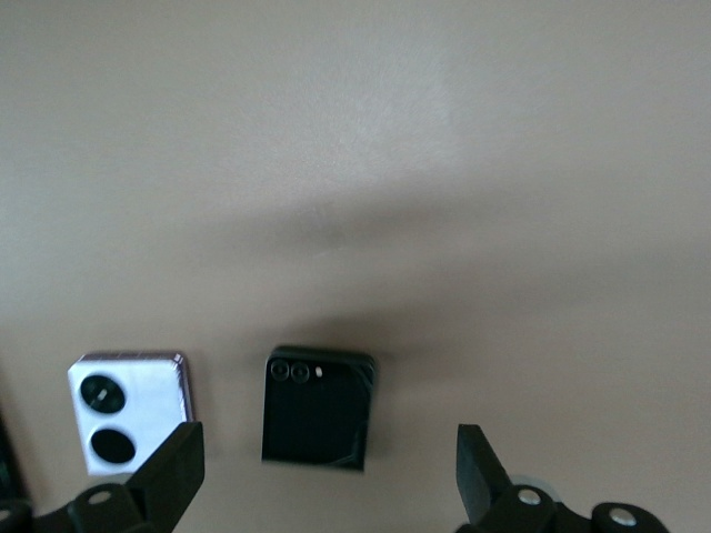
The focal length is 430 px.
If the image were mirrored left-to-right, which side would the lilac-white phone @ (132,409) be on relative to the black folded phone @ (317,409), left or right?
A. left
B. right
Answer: B
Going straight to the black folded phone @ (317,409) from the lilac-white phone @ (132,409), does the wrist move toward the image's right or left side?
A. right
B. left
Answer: A
